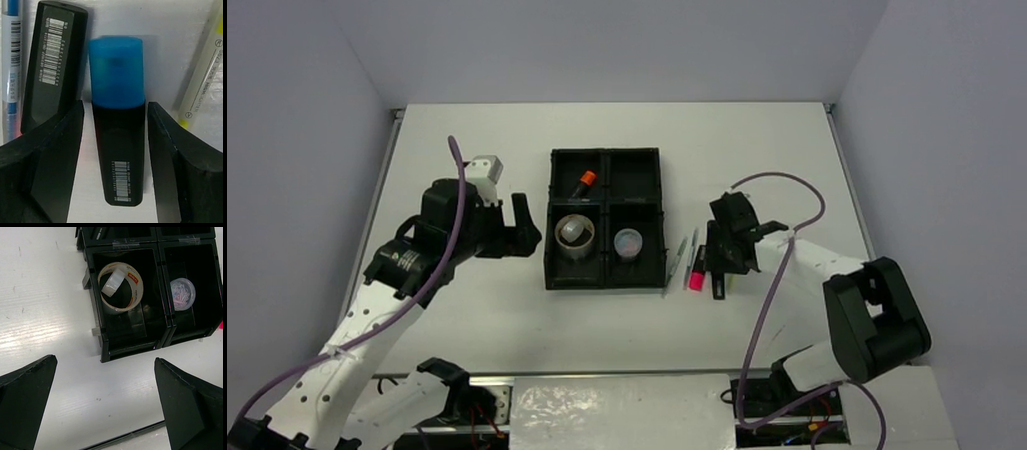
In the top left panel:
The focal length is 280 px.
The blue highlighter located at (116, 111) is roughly 25 mm across.
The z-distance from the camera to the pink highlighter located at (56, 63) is 135 mm.
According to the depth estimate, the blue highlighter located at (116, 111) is 135 mm from the camera.
